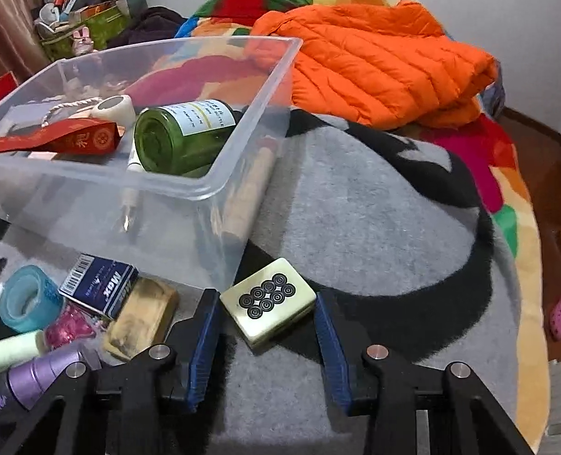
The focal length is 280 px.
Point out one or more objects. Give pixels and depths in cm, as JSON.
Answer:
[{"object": "green bottle", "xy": [178, 138], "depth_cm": 13.1}, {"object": "blue Max box", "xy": [100, 286], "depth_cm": 11.1}, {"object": "tan block", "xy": [142, 318], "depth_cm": 10.7}, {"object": "cream mahjong tile", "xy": [268, 305], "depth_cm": 11.3}, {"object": "red envelope", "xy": [58, 141], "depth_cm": 14.1}]

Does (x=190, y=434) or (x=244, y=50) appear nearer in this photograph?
(x=190, y=434)

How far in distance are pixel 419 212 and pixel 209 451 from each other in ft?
0.530

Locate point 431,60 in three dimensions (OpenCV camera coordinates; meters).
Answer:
(0.233, -0.253, 0.334)

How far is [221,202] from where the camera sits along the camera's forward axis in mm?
86

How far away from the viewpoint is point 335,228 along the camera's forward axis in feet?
0.510

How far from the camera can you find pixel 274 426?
9.4 cm

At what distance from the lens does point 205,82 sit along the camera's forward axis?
20.1 cm

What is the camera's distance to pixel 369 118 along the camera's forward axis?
34.2 cm

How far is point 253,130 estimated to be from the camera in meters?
0.090

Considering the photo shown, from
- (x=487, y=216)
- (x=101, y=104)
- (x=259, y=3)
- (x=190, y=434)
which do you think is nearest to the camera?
(x=190, y=434)

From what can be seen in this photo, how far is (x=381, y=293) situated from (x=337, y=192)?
6.8 centimetres

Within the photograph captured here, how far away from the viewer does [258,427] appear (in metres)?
0.093

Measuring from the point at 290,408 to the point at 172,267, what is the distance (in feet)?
0.256

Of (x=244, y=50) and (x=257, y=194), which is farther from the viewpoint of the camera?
(x=244, y=50)

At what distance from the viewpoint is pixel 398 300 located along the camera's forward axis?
5.08 inches

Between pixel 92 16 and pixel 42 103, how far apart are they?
1.559 m

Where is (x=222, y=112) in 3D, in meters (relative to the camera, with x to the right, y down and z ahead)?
(-0.033, -0.066, 0.151)
